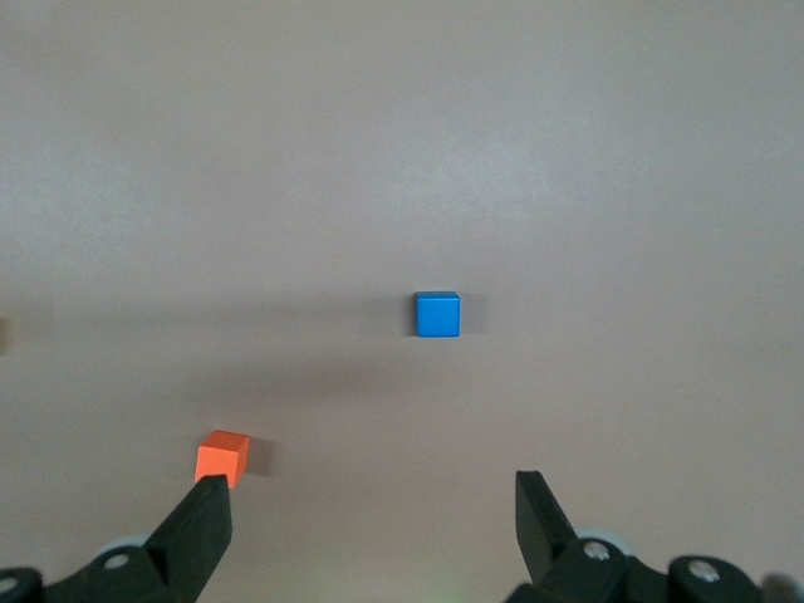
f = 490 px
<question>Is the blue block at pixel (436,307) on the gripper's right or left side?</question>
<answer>right</answer>
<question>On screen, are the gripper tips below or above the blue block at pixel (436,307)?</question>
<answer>below</answer>
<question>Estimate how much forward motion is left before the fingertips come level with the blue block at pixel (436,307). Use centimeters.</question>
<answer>41.0</answer>
